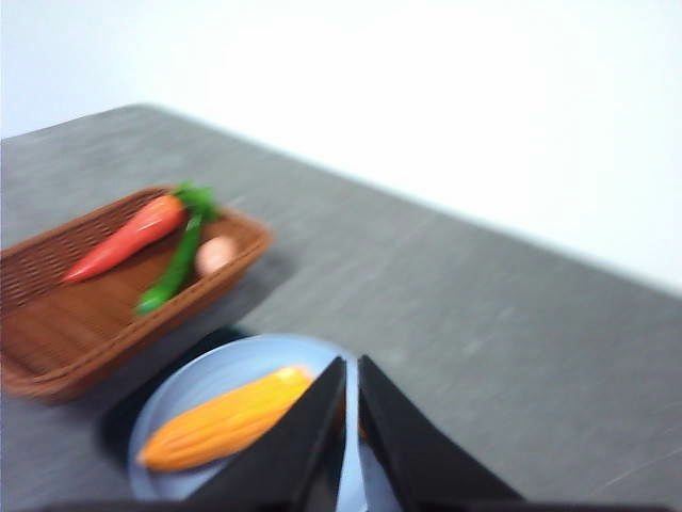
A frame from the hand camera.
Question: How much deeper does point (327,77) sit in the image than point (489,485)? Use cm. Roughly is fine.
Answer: 73 cm

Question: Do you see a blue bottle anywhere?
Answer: No

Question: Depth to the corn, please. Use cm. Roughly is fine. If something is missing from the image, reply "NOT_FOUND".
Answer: 37 cm

